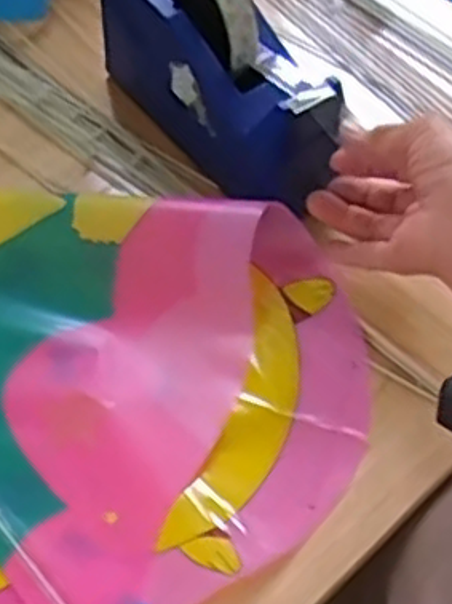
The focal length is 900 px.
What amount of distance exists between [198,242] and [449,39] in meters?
0.292

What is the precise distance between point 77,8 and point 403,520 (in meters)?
0.483

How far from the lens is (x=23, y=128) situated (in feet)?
2.196

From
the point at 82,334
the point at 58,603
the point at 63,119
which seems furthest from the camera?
the point at 63,119

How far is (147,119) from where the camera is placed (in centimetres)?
66.4

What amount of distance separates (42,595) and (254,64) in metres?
0.337

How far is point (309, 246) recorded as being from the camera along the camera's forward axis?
0.584 meters

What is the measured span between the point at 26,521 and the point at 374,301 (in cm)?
25.2

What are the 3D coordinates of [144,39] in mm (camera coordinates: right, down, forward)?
(-54, -174, 615)

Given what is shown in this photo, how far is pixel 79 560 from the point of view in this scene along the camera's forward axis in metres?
0.482

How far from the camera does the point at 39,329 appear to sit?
0.561 m

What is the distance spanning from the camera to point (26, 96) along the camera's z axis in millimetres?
687

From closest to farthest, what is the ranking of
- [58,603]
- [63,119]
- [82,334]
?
[58,603]
[82,334]
[63,119]

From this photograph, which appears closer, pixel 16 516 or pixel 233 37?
pixel 16 516

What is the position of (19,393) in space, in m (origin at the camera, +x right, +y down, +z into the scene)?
(-0.125, 0.055, 0.538)

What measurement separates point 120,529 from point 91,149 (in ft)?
0.948

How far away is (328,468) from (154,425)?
10.5cm

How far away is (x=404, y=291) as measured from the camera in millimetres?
572

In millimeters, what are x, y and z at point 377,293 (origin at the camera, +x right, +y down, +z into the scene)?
(96, -5, 572)

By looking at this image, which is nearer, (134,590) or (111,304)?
(134,590)

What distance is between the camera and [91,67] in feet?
2.296

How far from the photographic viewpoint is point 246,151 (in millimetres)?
568
